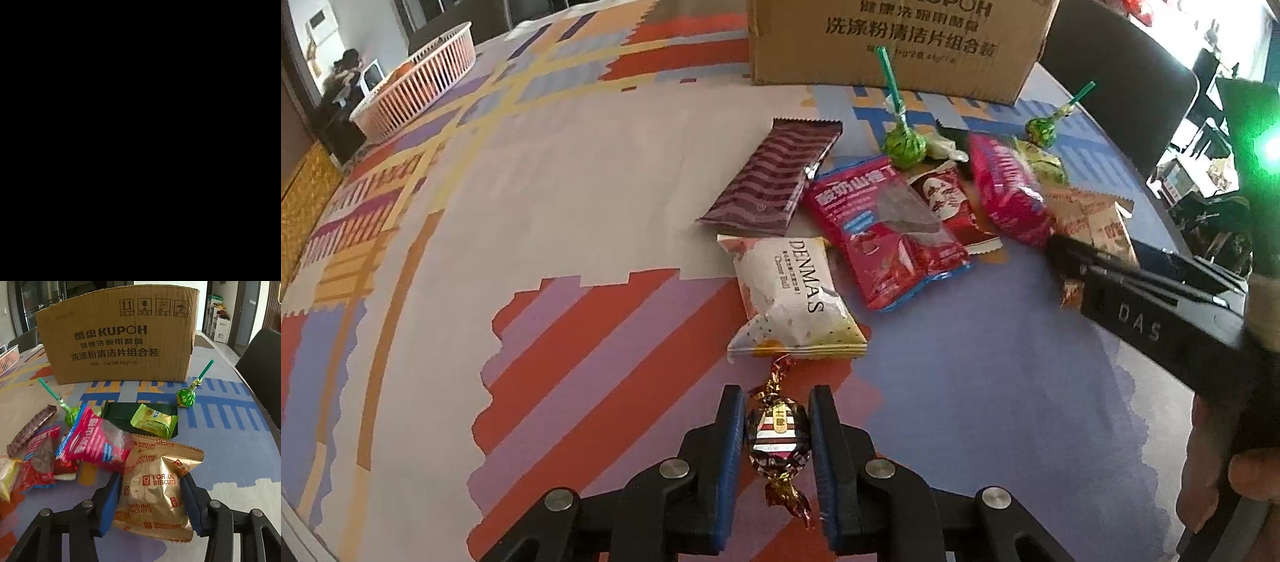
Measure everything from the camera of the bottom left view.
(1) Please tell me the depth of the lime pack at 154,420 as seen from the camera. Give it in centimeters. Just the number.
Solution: 14.7
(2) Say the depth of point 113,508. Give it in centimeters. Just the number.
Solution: 8.1
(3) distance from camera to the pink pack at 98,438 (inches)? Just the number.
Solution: 4.9
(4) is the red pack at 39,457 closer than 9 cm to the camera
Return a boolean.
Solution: False
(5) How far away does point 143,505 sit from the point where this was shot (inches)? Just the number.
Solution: 3.4
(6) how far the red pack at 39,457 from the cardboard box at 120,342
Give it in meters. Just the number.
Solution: 0.173
